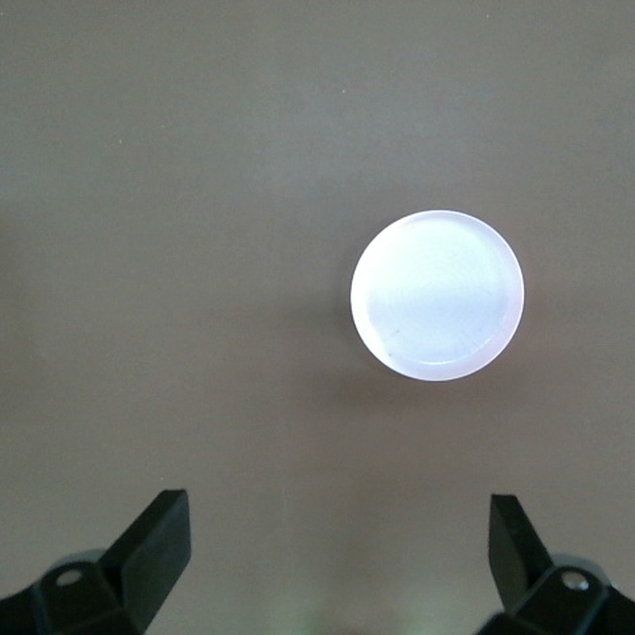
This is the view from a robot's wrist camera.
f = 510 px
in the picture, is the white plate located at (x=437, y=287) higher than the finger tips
yes
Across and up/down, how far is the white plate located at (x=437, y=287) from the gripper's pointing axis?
8.0 cm to the right, 4.8 cm up
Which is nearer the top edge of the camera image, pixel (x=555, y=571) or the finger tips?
the finger tips
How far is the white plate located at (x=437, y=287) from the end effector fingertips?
41.6 cm
